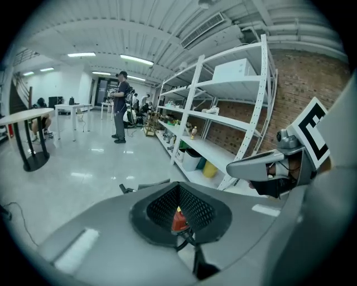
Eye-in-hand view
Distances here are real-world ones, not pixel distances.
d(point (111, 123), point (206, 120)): 3.52 m
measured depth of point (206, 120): 1.62 m
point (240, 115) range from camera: 1.11 m
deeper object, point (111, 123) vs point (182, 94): Point (111, 123)
